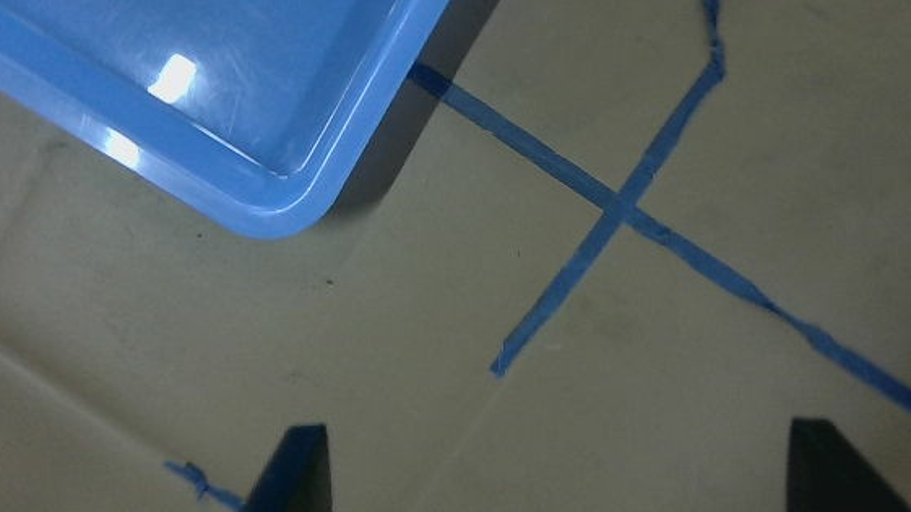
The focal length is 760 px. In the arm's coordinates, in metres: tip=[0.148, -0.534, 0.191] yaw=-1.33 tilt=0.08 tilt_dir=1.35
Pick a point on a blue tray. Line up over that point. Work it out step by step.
Blue tray: at (220, 18)
Where the gripper would land: (556, 257)
Gap right in the picture ≈ -0.154 m
Gap up in the picture ≈ 0.116 m
Picture right, in the arm's axes = (cos(yaw), sin(yaw)) = (cos(-1.33), sin(-1.33)) = (0.238, -0.971)
Picture up, in the arm's axes = (-sin(yaw), cos(yaw)) = (0.971, 0.238)
Move = gap right · picture right + gap up · picture up = -0.154 · (0.238, -0.971) + 0.116 · (0.971, 0.238) = (0.076, 0.177) m
New position = tip + move = (0.148, -0.534) + (0.076, 0.177) = (0.224, -0.357) m
Length of the move = √(0.076² + 0.177²) = 0.193 m
Lined up to begin with (within 0.02 m)? 0.193 ≥ 0.02, so no
